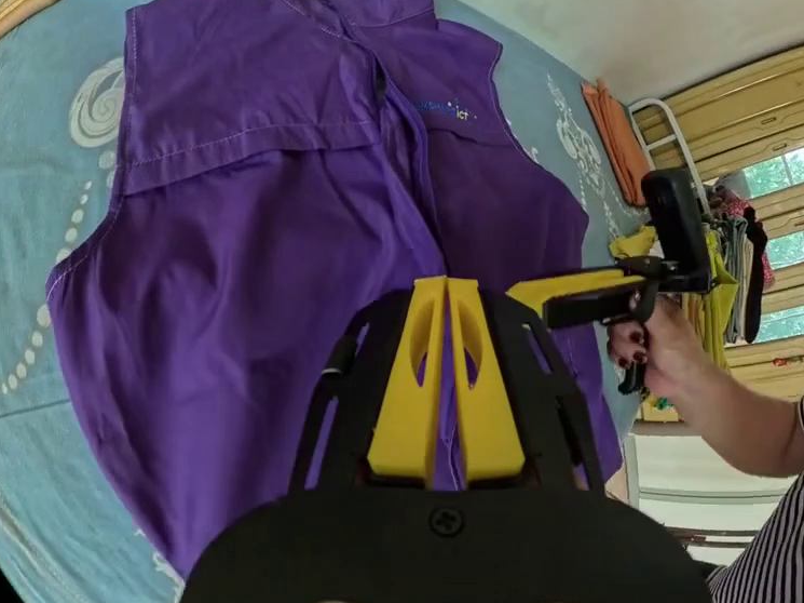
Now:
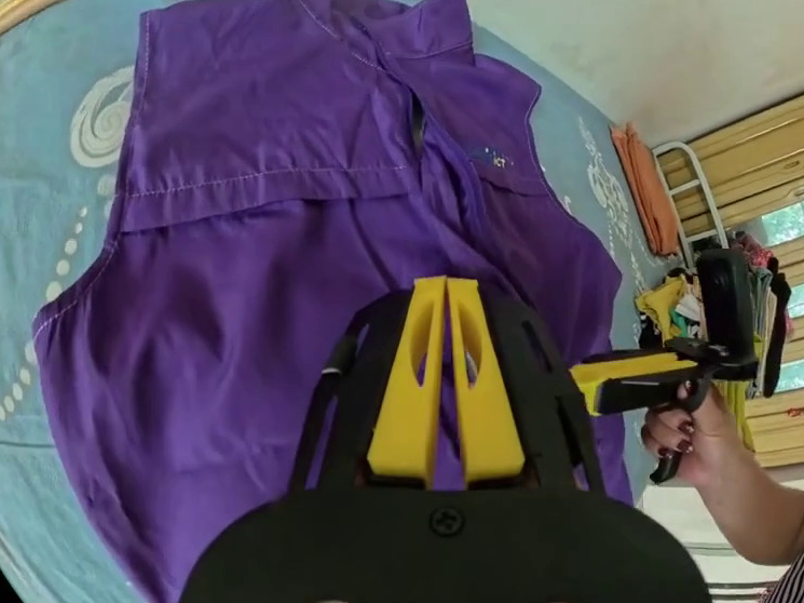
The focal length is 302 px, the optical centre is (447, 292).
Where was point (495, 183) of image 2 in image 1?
[459, 133]
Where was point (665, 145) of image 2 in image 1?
[640, 102]
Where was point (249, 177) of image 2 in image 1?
[233, 137]
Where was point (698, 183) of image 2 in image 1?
[675, 137]
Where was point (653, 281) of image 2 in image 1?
[628, 229]
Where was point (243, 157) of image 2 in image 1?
[227, 122]
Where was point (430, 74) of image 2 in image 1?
[393, 39]
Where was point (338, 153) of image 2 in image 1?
[309, 111]
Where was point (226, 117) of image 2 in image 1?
[209, 90]
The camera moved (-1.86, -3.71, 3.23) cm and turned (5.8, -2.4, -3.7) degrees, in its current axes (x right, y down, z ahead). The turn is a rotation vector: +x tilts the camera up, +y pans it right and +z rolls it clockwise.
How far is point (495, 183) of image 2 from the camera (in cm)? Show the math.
In image 1: (459, 133)
Lens distortion: too large to triangulate
Estimated depth ≈ 39.5 cm
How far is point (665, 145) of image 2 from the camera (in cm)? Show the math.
In image 1: (640, 102)
Lens distortion: too large to triangulate
Estimated depth ≈ 141.3 cm
